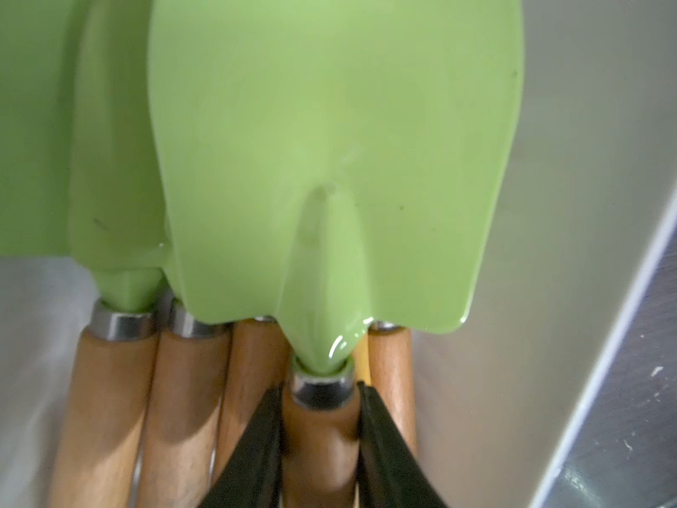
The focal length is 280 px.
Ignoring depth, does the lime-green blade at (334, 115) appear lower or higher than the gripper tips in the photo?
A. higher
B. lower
A.
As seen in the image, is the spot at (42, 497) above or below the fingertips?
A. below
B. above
A.
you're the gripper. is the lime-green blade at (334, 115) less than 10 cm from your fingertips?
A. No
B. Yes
B.
